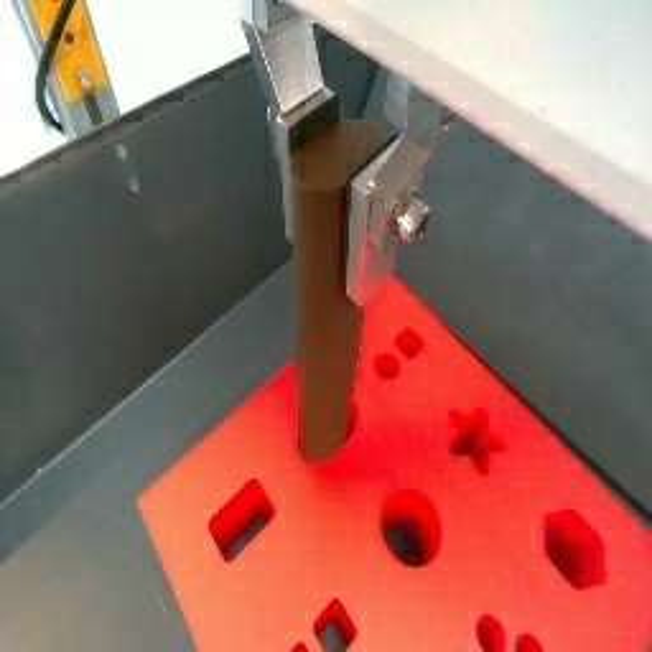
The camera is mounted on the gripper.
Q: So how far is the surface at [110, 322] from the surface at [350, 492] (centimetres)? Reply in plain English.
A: Going straight from the surface at [110, 322] to the surface at [350, 492] covers 21 centimeters.
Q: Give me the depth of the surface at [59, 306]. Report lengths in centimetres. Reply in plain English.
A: The range from the camera to the surface at [59, 306] is 28 centimeters.
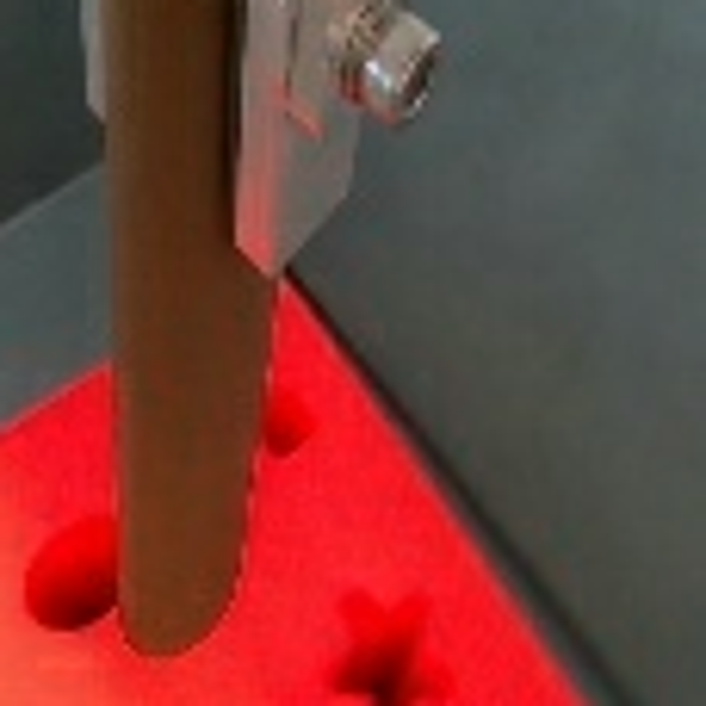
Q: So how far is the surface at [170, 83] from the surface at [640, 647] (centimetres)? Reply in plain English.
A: Going straight from the surface at [170, 83] to the surface at [640, 647] covers 28 centimeters.
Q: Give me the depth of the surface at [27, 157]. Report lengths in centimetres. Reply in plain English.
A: The range from the camera to the surface at [27, 157] is 40 centimeters.
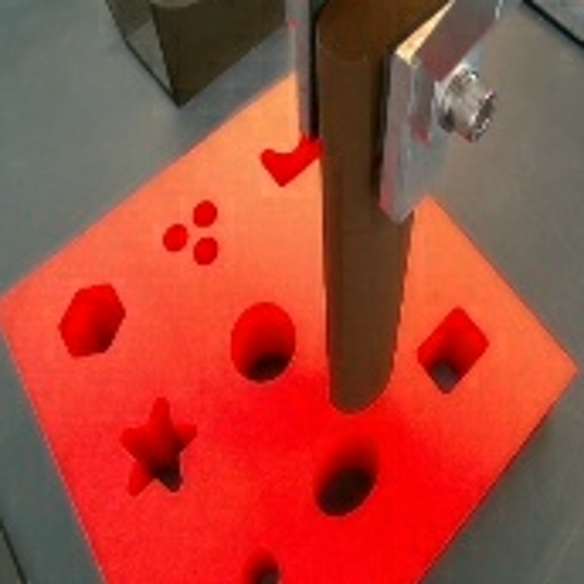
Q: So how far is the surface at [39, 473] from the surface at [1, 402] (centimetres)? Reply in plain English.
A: Going straight from the surface at [39, 473] to the surface at [1, 402] covers 5 centimeters.
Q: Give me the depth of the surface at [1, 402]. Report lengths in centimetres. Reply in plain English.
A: The range from the camera to the surface at [1, 402] is 34 centimeters.
